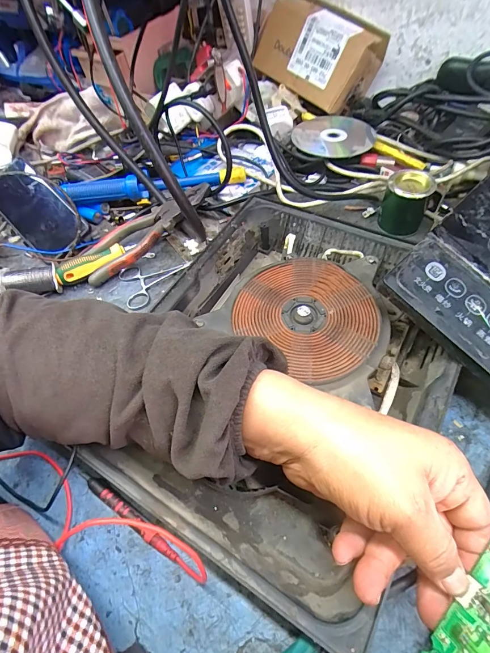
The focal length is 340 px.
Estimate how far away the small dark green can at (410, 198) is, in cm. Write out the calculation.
Endpoints: (419, 170), (391, 235)
Physical span ≈ 8.8 cm
Span in the image = sqrt((419 - 391)^2 + (235 - 170)^2) = 71 px
Distance = focal length * physical span / span in the image = 340 * 8.8 / 71 = 42.1 cm
